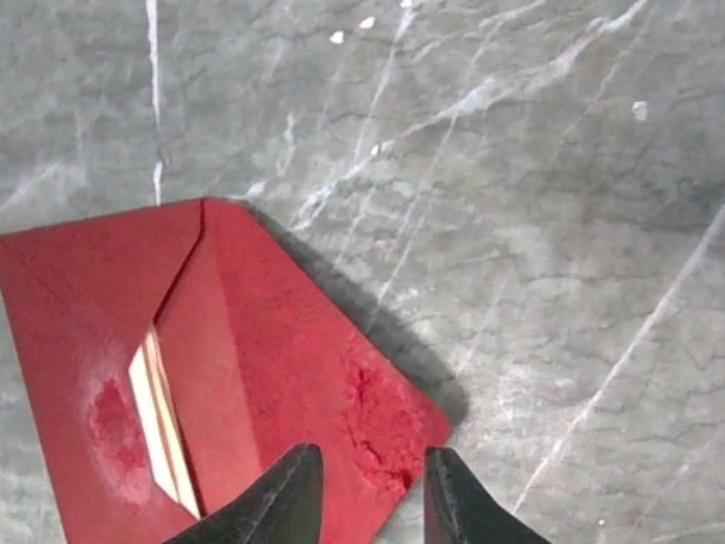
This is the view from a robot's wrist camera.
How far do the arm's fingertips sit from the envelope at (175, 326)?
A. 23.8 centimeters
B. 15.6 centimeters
B
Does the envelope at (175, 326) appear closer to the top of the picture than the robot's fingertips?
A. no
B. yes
B
